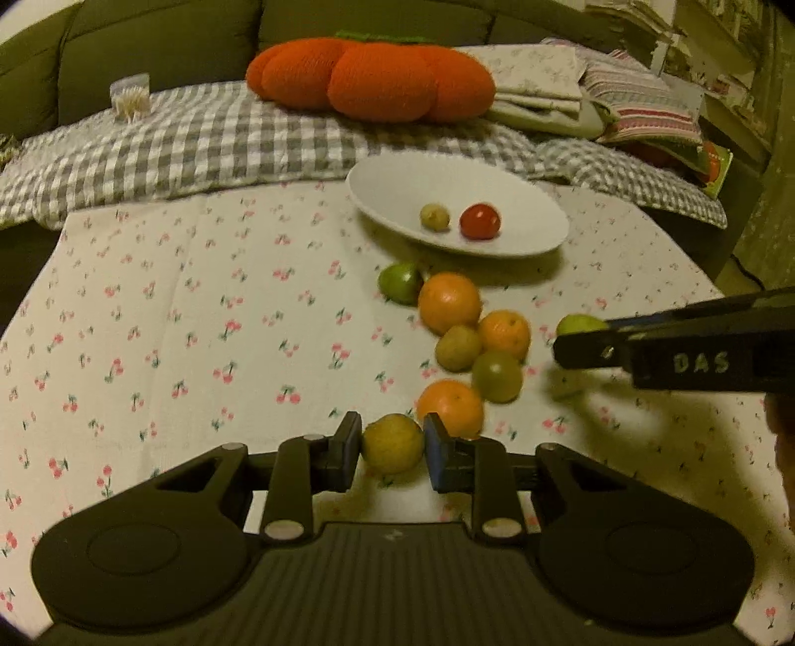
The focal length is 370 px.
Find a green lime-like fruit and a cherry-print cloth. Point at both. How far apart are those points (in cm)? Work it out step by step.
Green lime-like fruit: at (498, 377), depth ≈ 20.0 cm
Cherry-print cloth: at (172, 330), depth ≈ 22.0 cm
Difference across the image ≈ 21.0 cm
Depth difference = 22.0 - 20.0 = 2.0 cm
Distance = √(difference across the image² + depth difference²) = √(21.0² + 2.0²) = 21.1 cm
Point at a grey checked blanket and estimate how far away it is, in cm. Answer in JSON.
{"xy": [205, 137], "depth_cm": 34.1}
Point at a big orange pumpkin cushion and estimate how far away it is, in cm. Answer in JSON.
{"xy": [368, 81], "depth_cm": 33.9}
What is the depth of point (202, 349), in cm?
21.4
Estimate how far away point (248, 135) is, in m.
0.355
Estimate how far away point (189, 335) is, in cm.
22.0
